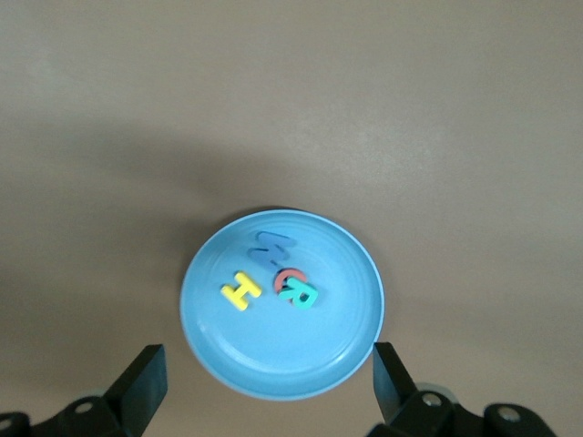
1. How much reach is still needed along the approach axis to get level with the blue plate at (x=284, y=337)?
0.194 m
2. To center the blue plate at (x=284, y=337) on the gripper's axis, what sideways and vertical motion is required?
0.003 m right; 0.085 m down
